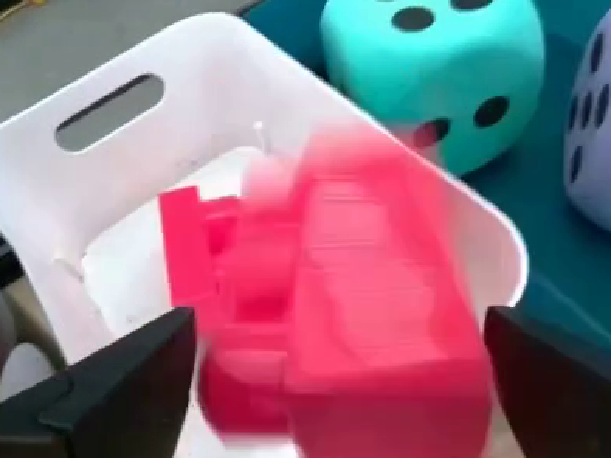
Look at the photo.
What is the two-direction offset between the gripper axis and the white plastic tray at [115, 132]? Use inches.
left 4.0 inches and up 0.9 inches
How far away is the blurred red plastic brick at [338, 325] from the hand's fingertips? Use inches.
around 0.4 inches
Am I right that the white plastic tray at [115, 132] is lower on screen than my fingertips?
no
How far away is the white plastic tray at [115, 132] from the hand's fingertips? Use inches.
around 7.2 inches
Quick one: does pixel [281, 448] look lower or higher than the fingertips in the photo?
lower
